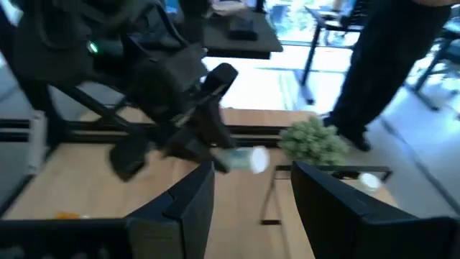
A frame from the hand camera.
Q: Is the gap between the fingertips and the white cap at (259, 157) smaller than 20 cm? (yes/no)
A: yes
